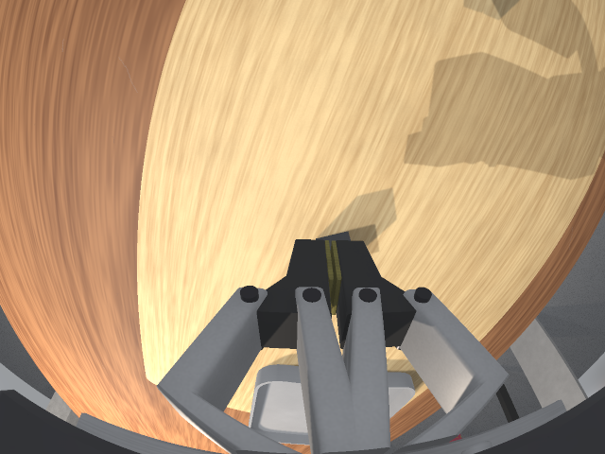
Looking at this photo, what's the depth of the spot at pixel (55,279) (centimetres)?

21cm.

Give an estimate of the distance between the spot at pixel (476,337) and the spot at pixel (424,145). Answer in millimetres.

219mm.

